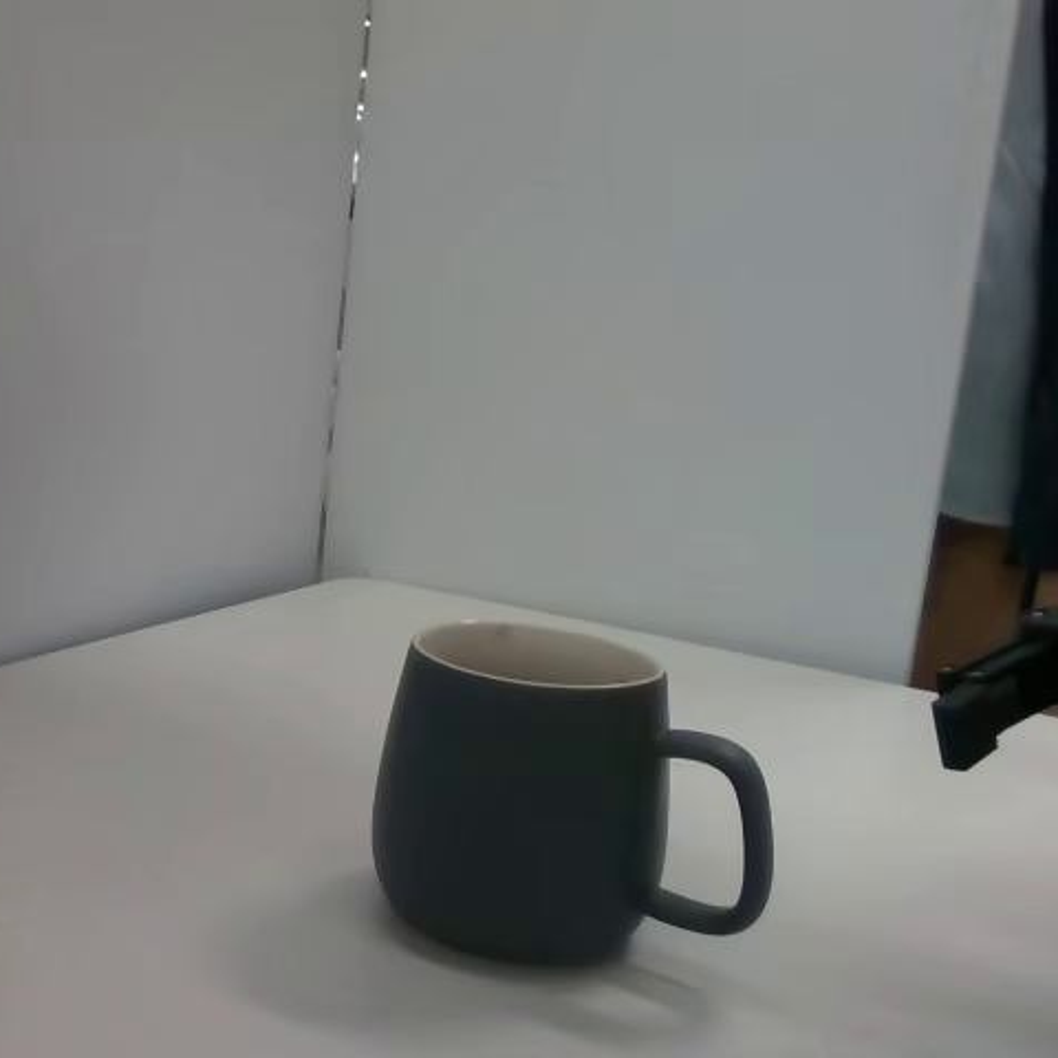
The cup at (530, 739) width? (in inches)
4.7
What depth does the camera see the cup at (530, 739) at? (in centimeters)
39.3
